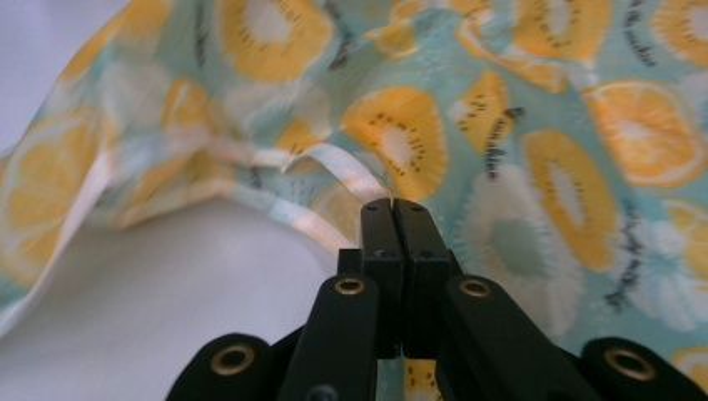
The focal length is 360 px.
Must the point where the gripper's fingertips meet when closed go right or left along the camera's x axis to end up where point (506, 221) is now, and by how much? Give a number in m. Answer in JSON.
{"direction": "right", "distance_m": 0.038}

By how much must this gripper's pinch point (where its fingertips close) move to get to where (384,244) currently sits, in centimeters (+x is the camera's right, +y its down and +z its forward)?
(-0.2, 0.3, -3.3)

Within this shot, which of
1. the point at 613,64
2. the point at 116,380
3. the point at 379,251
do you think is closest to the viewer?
the point at 379,251

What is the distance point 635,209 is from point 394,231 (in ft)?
0.275

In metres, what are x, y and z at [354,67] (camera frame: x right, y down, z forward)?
(0.001, -0.055, 0.150)

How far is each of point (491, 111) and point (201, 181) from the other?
0.349ft

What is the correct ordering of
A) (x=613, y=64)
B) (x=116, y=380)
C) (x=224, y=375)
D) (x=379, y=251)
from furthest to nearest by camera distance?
(x=613, y=64), (x=116, y=380), (x=379, y=251), (x=224, y=375)

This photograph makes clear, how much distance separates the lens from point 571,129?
5.16 inches

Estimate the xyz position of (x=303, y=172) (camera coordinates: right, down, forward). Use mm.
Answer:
(-17, -9, 124)

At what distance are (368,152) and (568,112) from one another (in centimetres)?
7.8

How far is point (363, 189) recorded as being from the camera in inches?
4.42

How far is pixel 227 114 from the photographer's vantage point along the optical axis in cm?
14.0

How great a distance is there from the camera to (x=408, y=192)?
0.376ft

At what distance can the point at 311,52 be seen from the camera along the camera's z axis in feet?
0.482

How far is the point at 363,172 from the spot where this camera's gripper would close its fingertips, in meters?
0.016

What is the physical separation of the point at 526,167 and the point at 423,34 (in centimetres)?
8.0

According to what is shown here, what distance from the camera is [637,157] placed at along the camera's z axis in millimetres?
122

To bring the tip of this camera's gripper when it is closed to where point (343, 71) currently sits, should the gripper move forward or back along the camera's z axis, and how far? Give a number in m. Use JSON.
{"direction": "forward", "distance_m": 0.035}

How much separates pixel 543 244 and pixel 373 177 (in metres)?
0.055

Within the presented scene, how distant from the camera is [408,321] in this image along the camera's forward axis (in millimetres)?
76

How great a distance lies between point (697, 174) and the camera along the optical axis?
11.2cm

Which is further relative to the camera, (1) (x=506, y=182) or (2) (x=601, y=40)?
(2) (x=601, y=40)

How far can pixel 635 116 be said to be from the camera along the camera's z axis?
0.429ft

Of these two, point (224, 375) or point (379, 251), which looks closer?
point (224, 375)

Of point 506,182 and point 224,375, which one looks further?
point 506,182

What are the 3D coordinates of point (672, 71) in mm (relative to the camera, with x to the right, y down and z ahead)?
(121, -49, 137)

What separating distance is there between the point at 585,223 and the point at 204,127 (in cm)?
13.3
